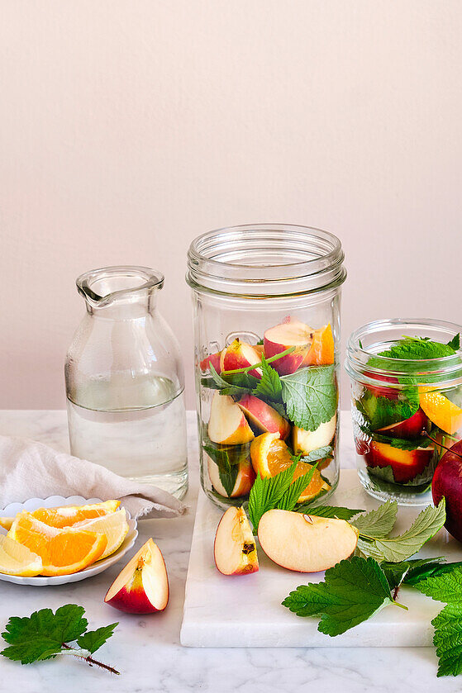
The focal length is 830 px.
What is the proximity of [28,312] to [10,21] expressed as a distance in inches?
22.2

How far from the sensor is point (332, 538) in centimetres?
74

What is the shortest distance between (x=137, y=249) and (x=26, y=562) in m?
0.98

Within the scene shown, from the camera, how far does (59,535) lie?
0.78 metres

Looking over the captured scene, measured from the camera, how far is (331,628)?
0.67 meters

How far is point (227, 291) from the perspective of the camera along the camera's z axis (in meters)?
0.81

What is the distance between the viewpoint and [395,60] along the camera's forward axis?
155cm

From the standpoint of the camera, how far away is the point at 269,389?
79cm

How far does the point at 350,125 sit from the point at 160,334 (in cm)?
85

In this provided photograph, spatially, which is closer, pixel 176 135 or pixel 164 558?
pixel 164 558

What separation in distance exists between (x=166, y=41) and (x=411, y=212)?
577 mm

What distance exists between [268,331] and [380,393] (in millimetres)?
128

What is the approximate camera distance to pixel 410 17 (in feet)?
5.01

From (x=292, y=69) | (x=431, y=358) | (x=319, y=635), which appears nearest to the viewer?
(x=319, y=635)

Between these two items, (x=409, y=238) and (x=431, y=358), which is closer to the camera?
(x=431, y=358)

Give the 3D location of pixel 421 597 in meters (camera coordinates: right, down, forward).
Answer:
(0.16, 0.21, 0.72)

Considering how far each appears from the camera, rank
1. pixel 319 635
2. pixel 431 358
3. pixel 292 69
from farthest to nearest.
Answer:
pixel 292 69
pixel 431 358
pixel 319 635

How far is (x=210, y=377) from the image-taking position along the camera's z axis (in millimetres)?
837

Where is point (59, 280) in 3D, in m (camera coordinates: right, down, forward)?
(-0.35, -0.13, 1.69)

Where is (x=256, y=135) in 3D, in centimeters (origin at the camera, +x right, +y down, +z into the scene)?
(5, -41, 159)

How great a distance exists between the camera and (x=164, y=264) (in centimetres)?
167

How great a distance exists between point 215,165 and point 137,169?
0.15 meters
